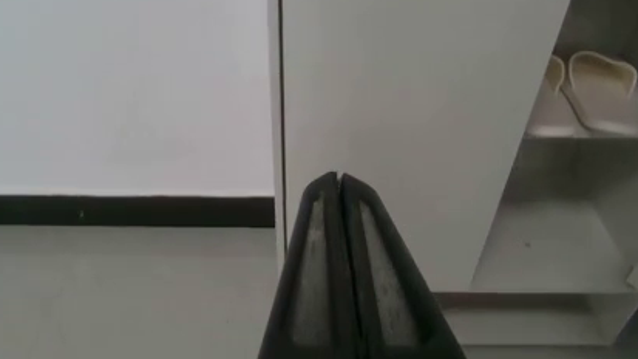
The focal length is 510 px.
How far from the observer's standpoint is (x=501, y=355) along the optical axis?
2.321 feet

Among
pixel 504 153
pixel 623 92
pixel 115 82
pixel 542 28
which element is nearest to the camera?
pixel 542 28

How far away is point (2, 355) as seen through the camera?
0.669 meters

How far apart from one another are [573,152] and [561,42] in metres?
0.175

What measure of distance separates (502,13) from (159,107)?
0.496 meters

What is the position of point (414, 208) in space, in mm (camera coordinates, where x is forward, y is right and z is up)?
(527, 97, -30)

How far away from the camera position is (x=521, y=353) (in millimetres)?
712

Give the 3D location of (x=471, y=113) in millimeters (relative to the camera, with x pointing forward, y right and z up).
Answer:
(460, 134, 57)

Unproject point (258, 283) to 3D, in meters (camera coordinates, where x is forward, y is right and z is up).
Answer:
(0.783, -0.095, -0.163)

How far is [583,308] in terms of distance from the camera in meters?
0.742

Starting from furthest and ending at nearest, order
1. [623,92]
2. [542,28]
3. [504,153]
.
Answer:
[623,92] → [504,153] → [542,28]

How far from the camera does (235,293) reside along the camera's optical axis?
0.768 metres

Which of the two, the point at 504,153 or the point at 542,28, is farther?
the point at 504,153

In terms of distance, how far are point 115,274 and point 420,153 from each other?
543mm

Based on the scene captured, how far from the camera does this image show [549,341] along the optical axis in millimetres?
715

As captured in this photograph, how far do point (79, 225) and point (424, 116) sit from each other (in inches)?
25.83

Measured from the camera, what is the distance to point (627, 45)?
0.683m

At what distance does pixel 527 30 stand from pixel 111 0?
1.606ft

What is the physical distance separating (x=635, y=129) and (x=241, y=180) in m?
0.531

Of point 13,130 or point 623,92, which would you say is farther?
point 13,130

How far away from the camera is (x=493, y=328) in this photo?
0.722m

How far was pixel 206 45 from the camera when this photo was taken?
2.227ft
